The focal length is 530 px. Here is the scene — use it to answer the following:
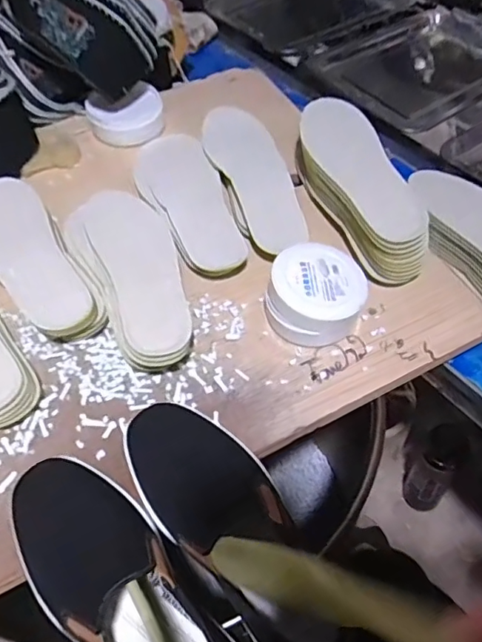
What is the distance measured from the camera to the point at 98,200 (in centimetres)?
67.7

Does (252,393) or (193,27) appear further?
(193,27)

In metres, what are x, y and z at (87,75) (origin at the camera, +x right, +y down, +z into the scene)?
(-0.189, -0.307, 0.748)

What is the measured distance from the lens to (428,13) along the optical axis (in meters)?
1.152

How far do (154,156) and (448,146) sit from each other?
17.09 inches

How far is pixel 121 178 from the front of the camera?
0.747 m

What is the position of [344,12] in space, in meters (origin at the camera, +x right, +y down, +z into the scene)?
(0.279, -0.786, 1.456)

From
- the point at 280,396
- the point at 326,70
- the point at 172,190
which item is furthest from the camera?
the point at 326,70

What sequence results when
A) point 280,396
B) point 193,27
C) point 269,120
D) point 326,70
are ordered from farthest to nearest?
point 193,27
point 326,70
point 269,120
point 280,396

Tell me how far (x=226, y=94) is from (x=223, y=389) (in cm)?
51.6

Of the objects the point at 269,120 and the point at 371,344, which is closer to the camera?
the point at 371,344

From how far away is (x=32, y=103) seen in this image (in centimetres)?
83.2

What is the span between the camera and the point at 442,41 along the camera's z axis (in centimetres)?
114.5

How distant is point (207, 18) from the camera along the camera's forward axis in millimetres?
1179

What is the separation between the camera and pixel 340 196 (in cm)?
63.3

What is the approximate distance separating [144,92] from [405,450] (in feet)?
2.754

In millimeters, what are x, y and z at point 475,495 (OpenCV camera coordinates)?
(469, 350, 965)

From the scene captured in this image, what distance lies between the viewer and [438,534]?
100.1cm

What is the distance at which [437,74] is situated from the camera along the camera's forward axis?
4.016 ft

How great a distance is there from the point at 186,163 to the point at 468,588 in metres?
0.913

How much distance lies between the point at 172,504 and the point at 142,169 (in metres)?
0.473

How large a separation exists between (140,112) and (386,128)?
39.0 centimetres

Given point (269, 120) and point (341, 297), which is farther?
point (269, 120)
